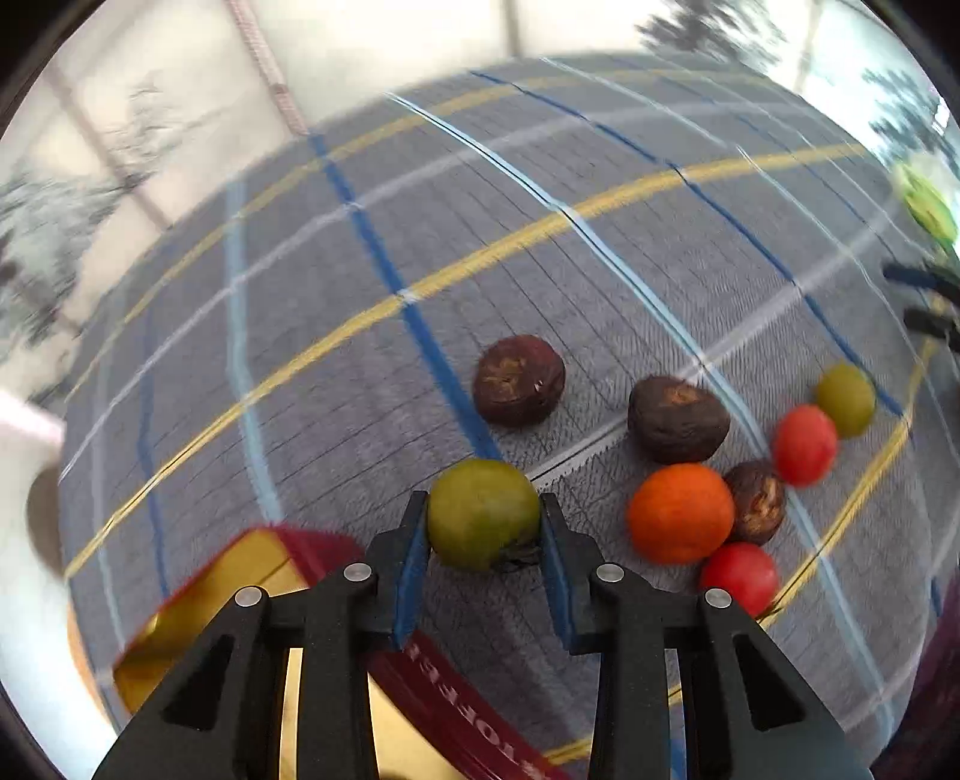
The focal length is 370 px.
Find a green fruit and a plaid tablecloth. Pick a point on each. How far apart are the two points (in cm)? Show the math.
Green fruit: at (483, 521), depth ≈ 10.4 cm
Plaid tablecloth: at (540, 252), depth ≈ 18.0 cm
Difference in the image plane ≈ 11.8 cm
Depth difference = 18.0 − 10.4 = 7.6 cm
Straight-line distance = √(difference in the image plane² + depth difference²) = √(11.8² + 7.6²) = 14.0 cm
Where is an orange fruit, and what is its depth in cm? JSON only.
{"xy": [680, 512], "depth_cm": 9.8}
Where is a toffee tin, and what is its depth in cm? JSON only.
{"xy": [456, 708], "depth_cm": 8.9}
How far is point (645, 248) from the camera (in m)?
0.173
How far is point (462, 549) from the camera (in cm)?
10.4
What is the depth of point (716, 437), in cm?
11.2
